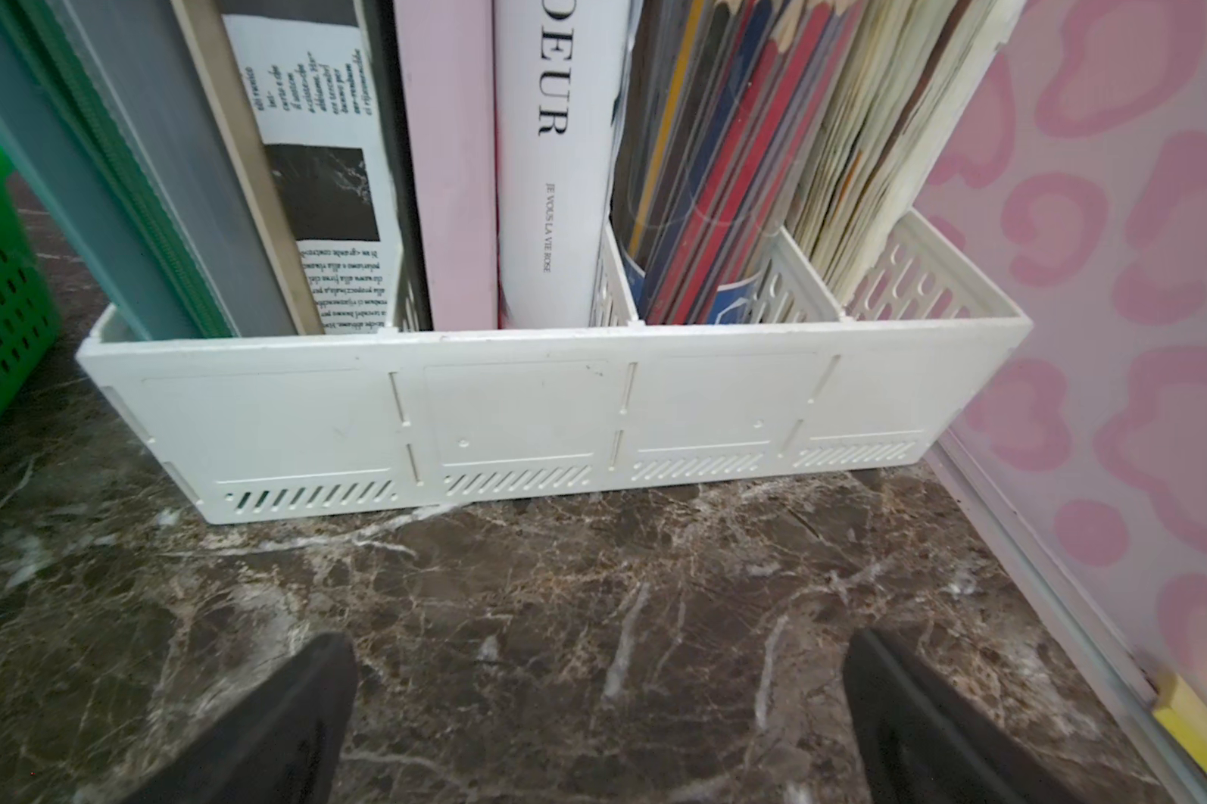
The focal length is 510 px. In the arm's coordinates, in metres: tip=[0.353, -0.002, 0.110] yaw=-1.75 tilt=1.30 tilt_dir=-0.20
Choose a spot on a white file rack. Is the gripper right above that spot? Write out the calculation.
White file rack: pixel (526, 412)
Where the gripper would land: (570, 789)
Gap right in the picture: about -0.023 m
Gap up in the picture: about 0.094 m
Picture right, in the arm's axes = (cos(yaw), sin(yaw)) = (cos(-1.75), sin(-1.75)) = (-0.178, -0.984)
Picture up, in the arm's axes = (-sin(yaw), cos(yaw)) = (0.984, -0.178)
Move = gap right * picture right + gap up * picture up = -0.023 * (-0.178, -0.984) + 0.094 * (0.984, -0.178) = (0.097, 0.006) m
Goal = tip + move = (0.353, -0.002) + (0.097, 0.006) = (0.450, 0.004) m
Distance to move = sqrt(0.097^2 + 0.006^2) = 0.097 m
Lined up (within 0.02 m)? 0.097 >= 0.02, so no
